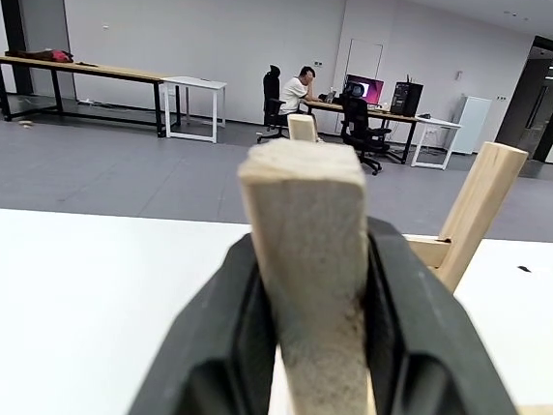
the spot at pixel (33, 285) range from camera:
0.362 meters
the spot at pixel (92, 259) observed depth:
0.414 meters
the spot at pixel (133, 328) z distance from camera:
0.321 meters
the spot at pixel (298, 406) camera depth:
0.082 meters
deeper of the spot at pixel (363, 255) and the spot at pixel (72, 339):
the spot at pixel (72, 339)
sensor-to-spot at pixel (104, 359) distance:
0.285 meters
